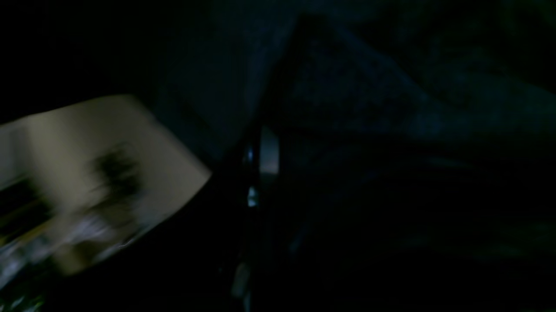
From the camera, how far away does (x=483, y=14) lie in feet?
0.284
